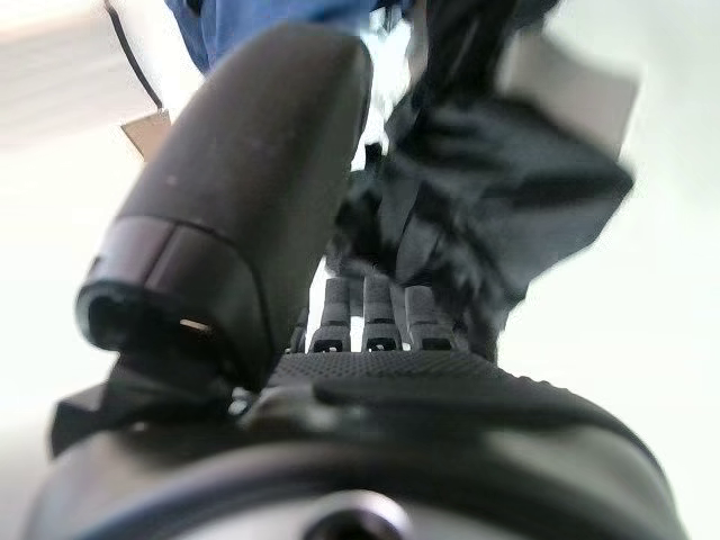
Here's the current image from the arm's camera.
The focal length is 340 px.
Input: Depth estimate for point (573, 383), please.
A. 1.538 metres
B. 0.385 metres
C. 0.969 metres
D. 0.611 metres
Output: B
Input: Depth estimate for point (689, 506), please.
A. 0.362 metres
B. 0.172 metres
Output: A
Input: Depth estimate for point (678, 475), please.
A. 0.181 metres
B. 0.694 metres
C. 0.355 metres
Output: C
Input: Depth estimate for point (511, 365), please.
A. 2.676 metres
B. 0.422 metres
C. 0.781 metres
D. 1.446 metres
Output: B
Input: Depth estimate for point (611, 266), please.
A. 0.164 metres
B. 1.191 metres
C. 0.317 metres
D. 0.614 metres
Output: C
Input: Depth estimate for point (617, 399), please.
A. 0.362 metres
B. 0.223 metres
Output: A
